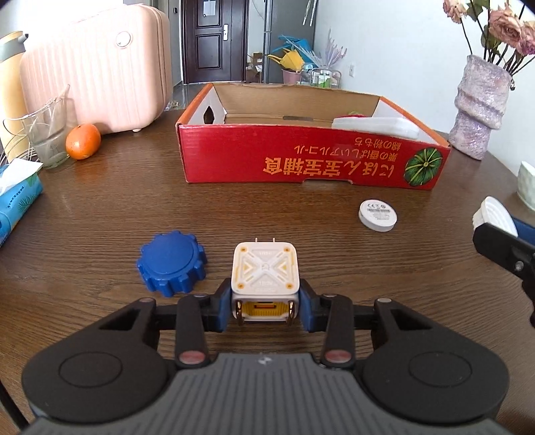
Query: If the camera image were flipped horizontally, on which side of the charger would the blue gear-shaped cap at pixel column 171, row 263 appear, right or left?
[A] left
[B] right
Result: B
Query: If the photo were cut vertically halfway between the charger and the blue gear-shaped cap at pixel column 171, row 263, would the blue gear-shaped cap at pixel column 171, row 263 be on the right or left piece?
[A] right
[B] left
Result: B
